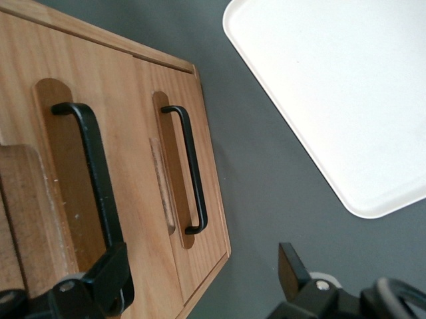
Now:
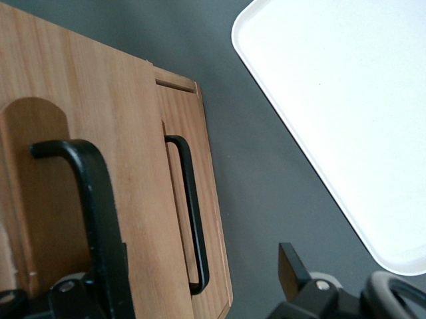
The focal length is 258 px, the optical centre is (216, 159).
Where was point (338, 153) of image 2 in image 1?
[315, 120]
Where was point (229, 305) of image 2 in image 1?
[228, 256]
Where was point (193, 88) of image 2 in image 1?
[191, 69]
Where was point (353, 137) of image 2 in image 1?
[326, 106]
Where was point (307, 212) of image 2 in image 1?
[290, 172]
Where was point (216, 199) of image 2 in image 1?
[214, 165]
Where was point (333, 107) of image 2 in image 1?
[310, 81]
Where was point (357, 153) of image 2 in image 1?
[330, 120]
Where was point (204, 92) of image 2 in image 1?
[201, 73]
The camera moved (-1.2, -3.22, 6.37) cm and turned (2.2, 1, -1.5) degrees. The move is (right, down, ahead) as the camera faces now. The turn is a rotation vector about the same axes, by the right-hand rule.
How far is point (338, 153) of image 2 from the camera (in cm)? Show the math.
Match in image 1: (315, 120)
Lens distortion: small
Without the rotation = (315, 120) rotated by (-2.2, -1, 1.5) degrees = (310, 133)
Shift in x = 310 - 338 = -28 px
Pixels from centre = 310 - 216 = 94 px
Depth = (focal length · move right - pixels from centre · move ahead) / shift = (258 · (-1.2) - 94 · 6.37) / (-28) = (-309.6 - 598.78) / (-28) = -908.38 / (-28) = 32.4 cm
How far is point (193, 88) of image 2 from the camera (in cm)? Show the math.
Match in image 1: (191, 69)
Lens distortion: small
Without the rotation = (191, 69) rotated by (-2.2, -1, 1.5) degrees = (189, 79)
Shift in y = 79 - 88 = -9 px, too small to triangulate
Depth ≈ 36.4 cm
